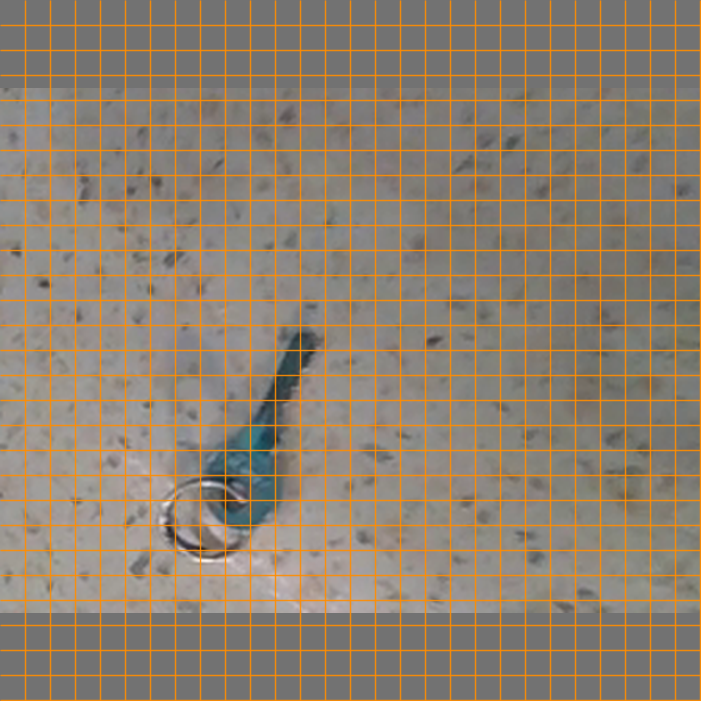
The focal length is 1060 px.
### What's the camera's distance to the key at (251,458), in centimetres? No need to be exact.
17 centimetres

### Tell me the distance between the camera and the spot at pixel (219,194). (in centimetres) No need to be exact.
18 centimetres

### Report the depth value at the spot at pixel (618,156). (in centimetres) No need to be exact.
16 centimetres

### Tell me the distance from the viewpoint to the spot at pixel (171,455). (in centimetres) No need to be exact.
18 centimetres

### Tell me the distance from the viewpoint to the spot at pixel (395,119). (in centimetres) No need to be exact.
17 centimetres

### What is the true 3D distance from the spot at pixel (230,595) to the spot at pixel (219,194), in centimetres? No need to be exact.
7 centimetres

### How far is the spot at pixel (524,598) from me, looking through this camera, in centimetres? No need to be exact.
16 centimetres

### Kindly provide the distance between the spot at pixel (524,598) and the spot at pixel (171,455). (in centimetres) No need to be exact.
6 centimetres

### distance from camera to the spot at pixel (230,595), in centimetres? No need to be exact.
18 centimetres

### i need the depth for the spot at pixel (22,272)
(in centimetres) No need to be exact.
19 centimetres

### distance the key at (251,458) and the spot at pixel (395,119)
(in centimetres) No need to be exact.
6 centimetres

